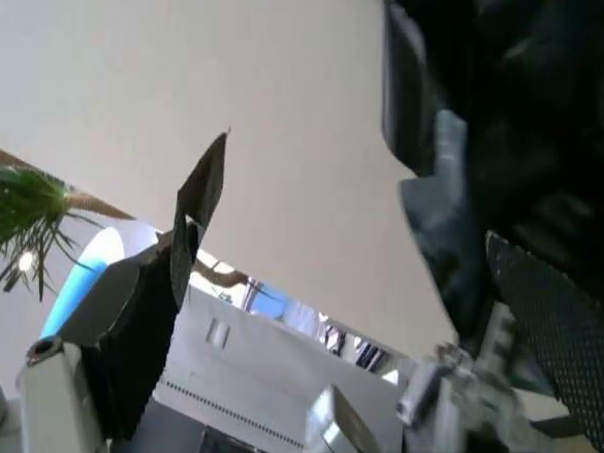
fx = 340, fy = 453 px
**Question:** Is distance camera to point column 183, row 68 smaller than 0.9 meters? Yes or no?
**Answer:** Yes

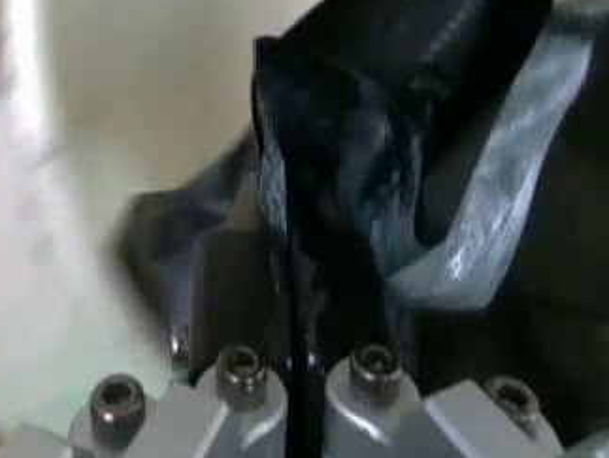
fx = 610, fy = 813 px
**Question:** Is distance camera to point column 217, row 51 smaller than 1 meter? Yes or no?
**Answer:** Yes

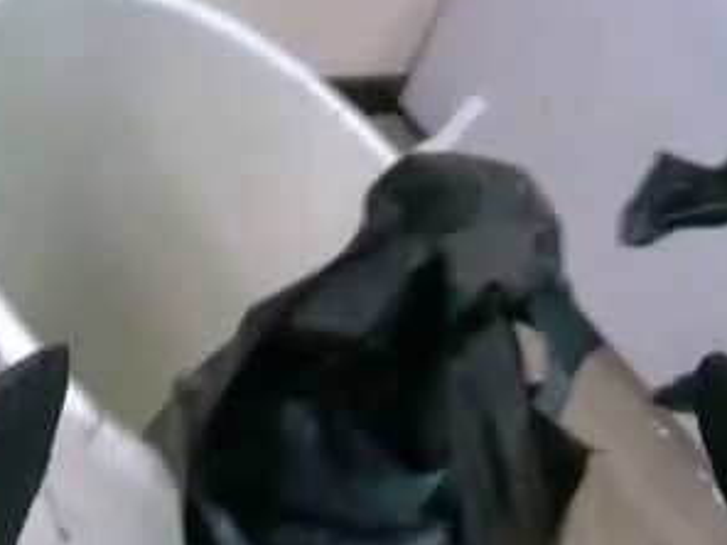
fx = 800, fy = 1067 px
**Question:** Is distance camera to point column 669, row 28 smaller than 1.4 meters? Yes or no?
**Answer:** Yes

